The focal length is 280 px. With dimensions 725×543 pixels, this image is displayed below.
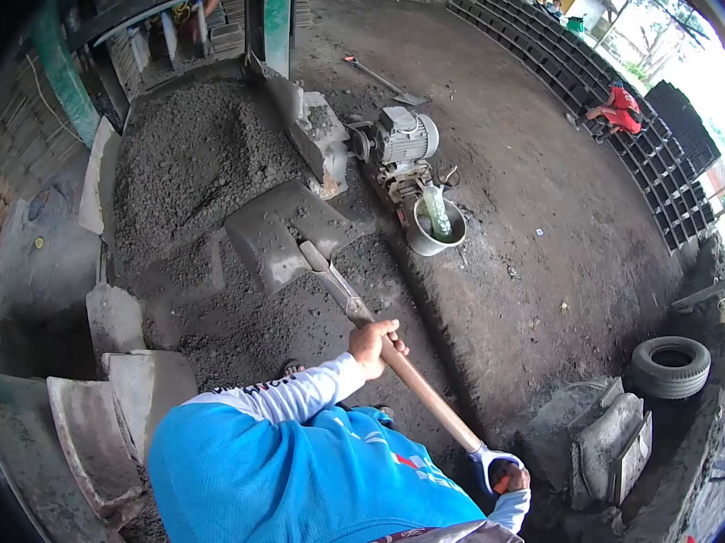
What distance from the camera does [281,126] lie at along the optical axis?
0.647 metres

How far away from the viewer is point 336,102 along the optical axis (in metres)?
1.777

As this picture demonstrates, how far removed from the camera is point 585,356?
1.269 metres

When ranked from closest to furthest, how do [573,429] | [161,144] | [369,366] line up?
[369,366], [161,144], [573,429]

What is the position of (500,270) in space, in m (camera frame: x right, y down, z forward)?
(0.775, -0.007, 1.432)

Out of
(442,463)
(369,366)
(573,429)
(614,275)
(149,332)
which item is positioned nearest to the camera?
(369,366)

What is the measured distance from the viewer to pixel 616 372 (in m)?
1.198

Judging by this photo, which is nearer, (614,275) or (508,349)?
(508,349)

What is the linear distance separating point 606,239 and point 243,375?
2.773 m

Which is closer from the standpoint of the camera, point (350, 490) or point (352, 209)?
point (350, 490)

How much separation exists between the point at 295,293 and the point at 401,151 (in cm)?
88.1

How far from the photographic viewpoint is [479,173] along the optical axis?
5.638ft

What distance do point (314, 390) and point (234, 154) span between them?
61.2 centimetres

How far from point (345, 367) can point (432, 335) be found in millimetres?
1020

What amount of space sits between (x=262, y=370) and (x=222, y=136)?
1.053 metres

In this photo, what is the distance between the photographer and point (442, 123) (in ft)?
6.151

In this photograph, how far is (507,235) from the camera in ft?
5.037

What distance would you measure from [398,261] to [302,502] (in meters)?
1.419

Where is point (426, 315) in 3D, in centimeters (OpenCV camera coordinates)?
(32.4, 22.2, 137.7)

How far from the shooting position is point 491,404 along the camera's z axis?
111.2cm

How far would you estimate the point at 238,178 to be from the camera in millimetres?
623

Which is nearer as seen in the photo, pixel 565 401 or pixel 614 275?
pixel 565 401

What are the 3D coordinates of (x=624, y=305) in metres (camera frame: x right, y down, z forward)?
(2.056, 0.268, 1.451)
